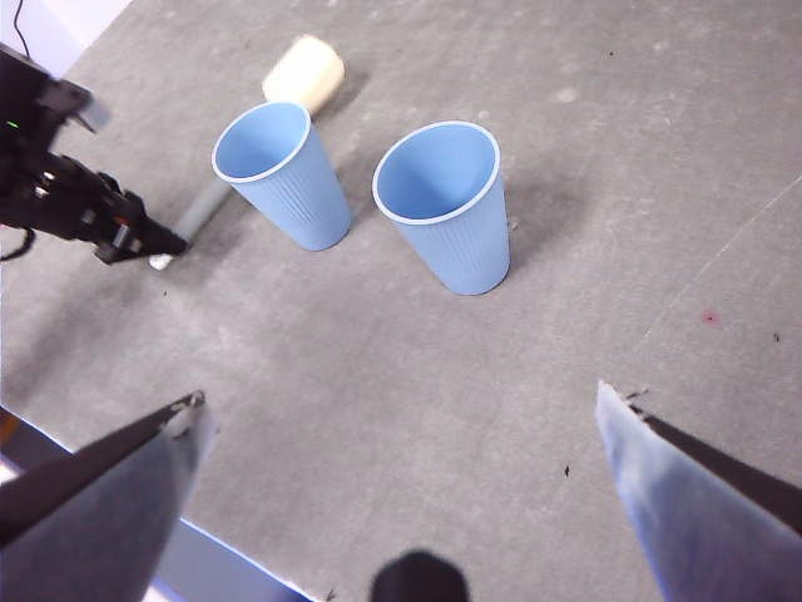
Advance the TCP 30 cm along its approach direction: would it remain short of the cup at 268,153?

yes

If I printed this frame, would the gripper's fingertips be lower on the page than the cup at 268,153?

yes

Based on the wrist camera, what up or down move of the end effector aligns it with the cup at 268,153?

1.5 cm up

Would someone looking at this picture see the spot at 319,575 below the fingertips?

yes

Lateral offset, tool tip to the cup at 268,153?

11.7 cm left

